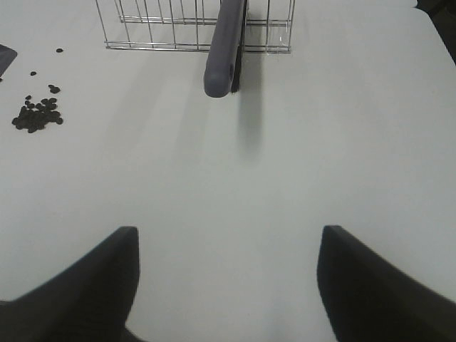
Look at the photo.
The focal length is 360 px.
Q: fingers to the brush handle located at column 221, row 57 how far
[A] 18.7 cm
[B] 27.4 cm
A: [B]
